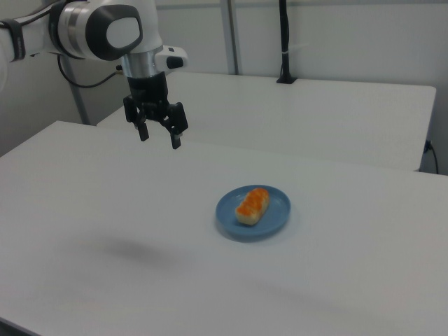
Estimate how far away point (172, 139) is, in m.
0.900
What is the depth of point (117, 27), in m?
0.707
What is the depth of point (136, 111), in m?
0.945
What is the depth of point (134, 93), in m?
0.852
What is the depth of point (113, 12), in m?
0.702
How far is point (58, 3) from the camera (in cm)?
75.3
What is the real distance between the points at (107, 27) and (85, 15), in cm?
4.1
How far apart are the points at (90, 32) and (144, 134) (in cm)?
30.7
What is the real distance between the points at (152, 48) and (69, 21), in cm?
15.6
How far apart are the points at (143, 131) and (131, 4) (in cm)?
29.5
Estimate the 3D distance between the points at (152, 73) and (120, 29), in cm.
12.3
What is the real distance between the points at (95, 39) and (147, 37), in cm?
11.8
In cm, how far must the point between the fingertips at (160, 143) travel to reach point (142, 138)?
4.5
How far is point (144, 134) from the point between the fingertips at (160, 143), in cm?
4.6
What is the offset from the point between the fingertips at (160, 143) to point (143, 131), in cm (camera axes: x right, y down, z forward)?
-3.9, -2.7, 1.0
